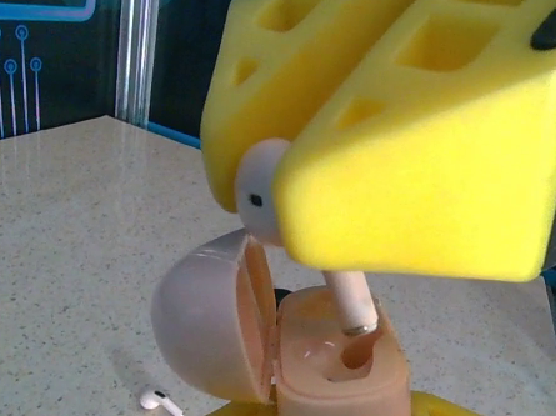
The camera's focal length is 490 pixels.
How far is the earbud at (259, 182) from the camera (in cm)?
7.1
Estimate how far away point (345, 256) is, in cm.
6.4
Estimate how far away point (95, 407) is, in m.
0.31
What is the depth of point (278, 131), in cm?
7.5
